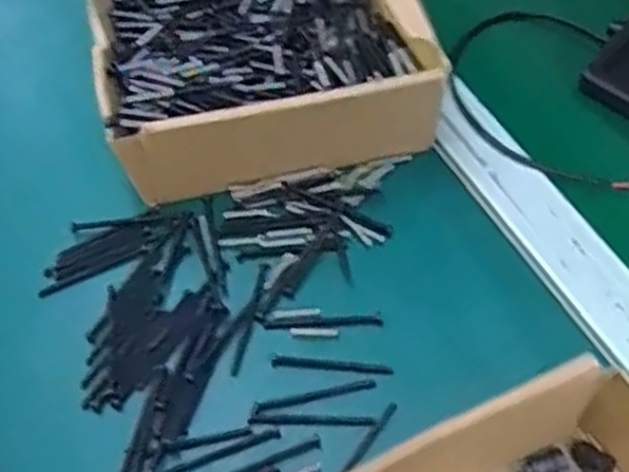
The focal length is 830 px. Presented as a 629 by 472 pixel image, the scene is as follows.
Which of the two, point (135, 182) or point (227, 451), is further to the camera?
point (135, 182)

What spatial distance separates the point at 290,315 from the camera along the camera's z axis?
17.35 inches

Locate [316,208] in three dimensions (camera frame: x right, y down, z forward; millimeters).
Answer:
(1, -16, 465)

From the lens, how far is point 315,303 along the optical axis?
1.458ft

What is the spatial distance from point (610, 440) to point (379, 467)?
121 millimetres

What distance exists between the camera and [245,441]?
0.406 meters

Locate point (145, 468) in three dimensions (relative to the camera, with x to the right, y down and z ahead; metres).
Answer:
(-0.080, 0.109, 0.395)

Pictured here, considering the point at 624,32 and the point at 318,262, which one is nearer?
the point at 318,262

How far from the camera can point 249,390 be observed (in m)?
0.419

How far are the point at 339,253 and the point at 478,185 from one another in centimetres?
9.6

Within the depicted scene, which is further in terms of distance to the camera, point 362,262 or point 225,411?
point 362,262

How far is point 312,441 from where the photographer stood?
0.406 metres

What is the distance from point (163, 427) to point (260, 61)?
0.218 meters

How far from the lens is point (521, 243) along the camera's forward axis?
47.1 centimetres

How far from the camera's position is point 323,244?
18.16 inches

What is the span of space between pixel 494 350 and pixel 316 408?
9.6 cm

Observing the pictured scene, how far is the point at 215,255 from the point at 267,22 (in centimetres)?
16.4

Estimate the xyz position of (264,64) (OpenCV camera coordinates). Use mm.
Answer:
(-30, -102, 491)

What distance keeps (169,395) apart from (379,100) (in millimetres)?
188

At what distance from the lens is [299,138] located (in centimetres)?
45.6

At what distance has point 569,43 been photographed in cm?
57.2

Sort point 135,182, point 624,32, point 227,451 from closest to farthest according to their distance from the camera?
point 227,451 < point 135,182 < point 624,32

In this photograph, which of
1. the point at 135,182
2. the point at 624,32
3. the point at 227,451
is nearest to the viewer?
the point at 227,451
